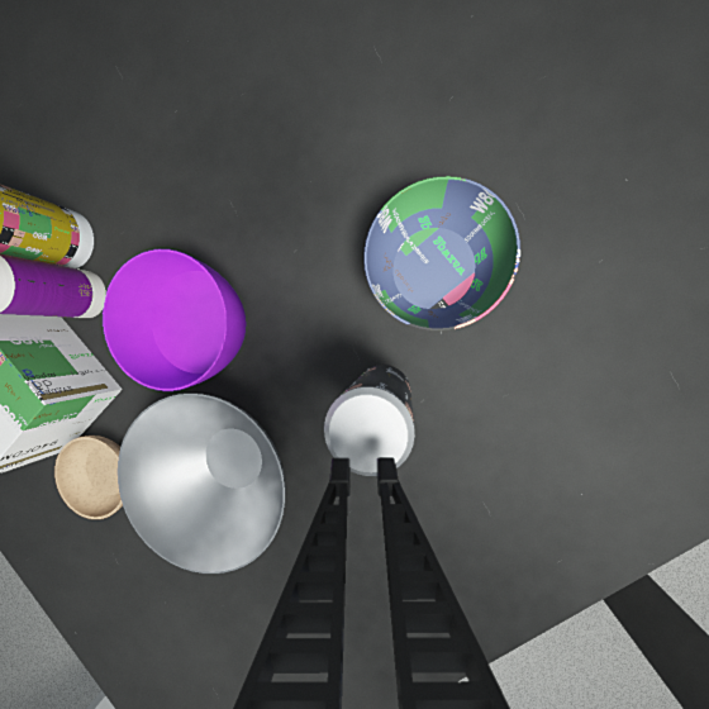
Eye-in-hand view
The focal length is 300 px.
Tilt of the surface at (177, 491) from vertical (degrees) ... 44
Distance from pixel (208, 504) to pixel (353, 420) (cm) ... 25
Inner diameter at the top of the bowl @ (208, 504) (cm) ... 17
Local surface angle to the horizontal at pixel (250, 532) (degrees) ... 51
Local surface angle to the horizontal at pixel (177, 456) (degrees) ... 45
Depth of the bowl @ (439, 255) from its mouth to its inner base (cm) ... 5
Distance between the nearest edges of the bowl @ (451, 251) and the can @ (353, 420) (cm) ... 4
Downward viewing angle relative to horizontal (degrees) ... 80
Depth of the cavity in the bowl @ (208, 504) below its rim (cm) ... 6
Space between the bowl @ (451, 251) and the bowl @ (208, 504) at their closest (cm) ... 15
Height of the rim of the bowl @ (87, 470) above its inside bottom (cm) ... 2
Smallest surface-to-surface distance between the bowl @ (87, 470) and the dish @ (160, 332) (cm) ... 11
